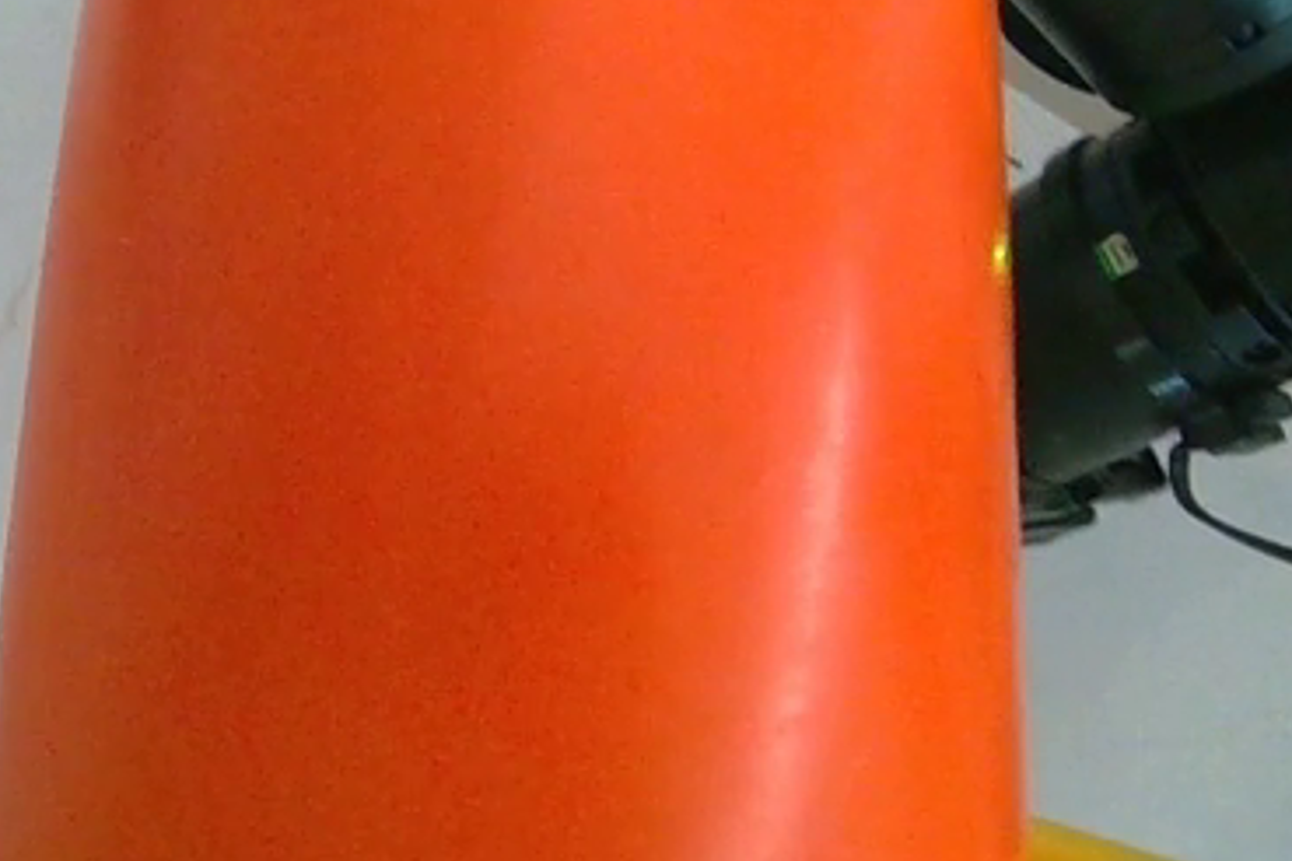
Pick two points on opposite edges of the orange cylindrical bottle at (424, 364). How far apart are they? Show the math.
True size ≈ 4.7 cm
Endpoints: (36, 364), (1006, 364)
Apparent size = 1006 − 36 = 970 px
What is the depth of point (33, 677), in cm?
6.1
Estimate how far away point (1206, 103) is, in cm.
22.7
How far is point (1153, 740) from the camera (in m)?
0.382
